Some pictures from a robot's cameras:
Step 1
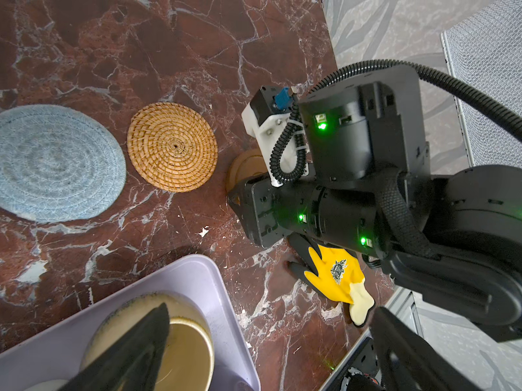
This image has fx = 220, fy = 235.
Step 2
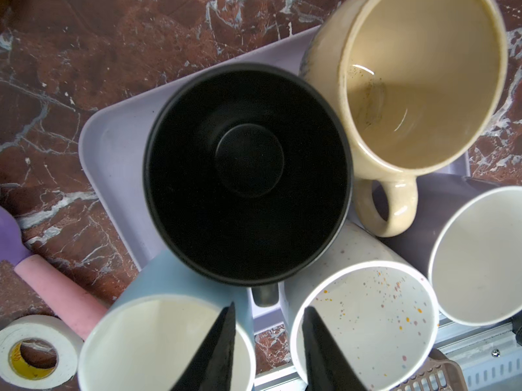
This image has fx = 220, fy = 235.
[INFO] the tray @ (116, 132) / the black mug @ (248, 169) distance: 109 mm.
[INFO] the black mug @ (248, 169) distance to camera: 171 mm.
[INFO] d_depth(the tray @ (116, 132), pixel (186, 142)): 63 mm.
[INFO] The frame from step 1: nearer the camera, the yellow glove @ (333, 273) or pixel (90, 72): Pixel (90, 72).
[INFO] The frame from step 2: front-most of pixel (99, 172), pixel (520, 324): Pixel (99, 172).
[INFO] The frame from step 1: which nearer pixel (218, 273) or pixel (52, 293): Pixel (52, 293).
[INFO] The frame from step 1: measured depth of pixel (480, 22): 328 mm.
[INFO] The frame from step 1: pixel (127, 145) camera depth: 253 mm.
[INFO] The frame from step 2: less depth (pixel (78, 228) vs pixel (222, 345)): Pixel (222, 345).
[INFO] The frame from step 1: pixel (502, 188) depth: 115 mm.
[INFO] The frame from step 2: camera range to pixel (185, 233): 108 mm.
